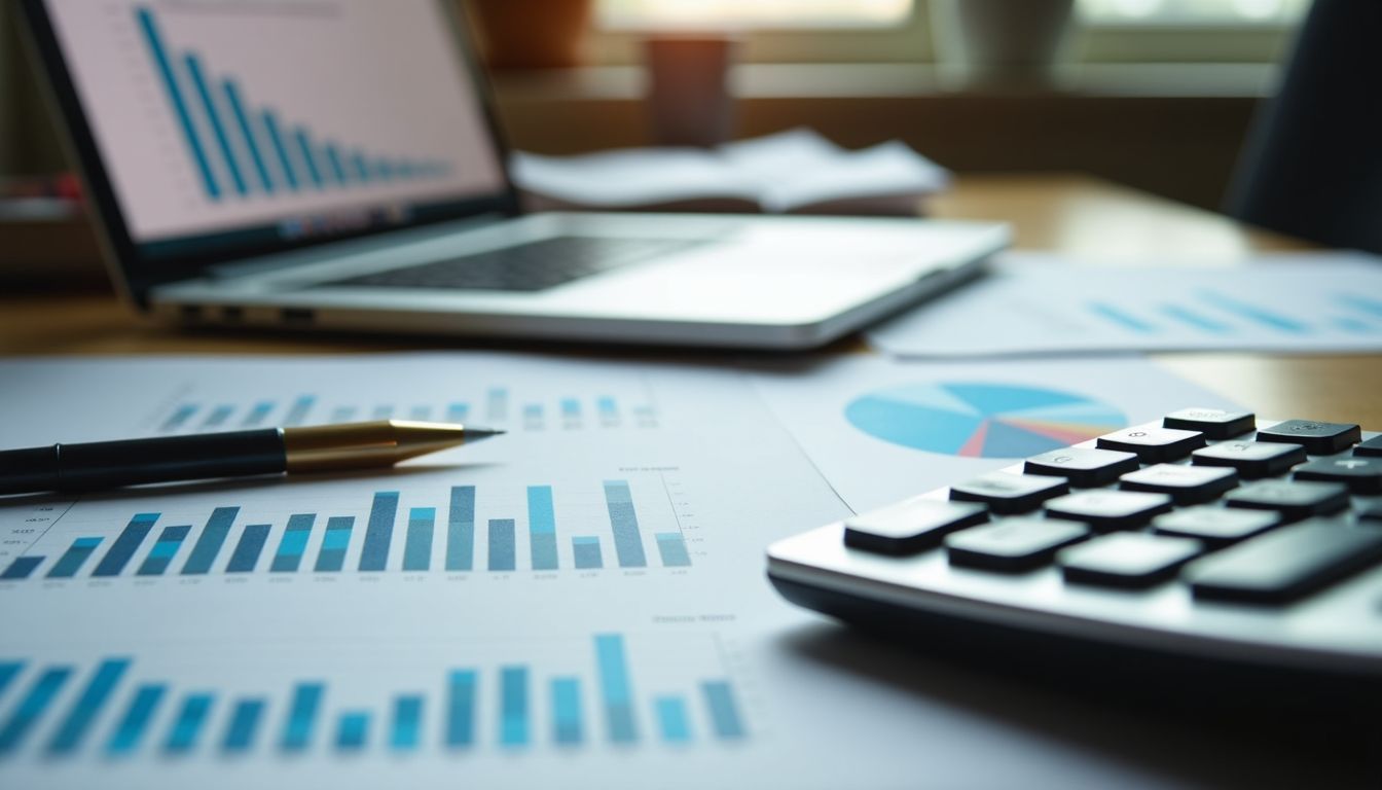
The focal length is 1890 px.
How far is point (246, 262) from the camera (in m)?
1.02
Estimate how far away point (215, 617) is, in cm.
60.8
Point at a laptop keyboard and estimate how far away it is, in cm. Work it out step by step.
Location: (521, 264)
Opposite edges: (325, 284), (701, 243)
Apparent size = sqrt((701 - 325)^2 + (284 - 243)^2) = 378 px
True size ≈ 21.0 cm
Depth = focal length * true size / apparent size = 1890 * 21.0 / 378 = 105.0 cm
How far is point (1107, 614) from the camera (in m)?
0.55
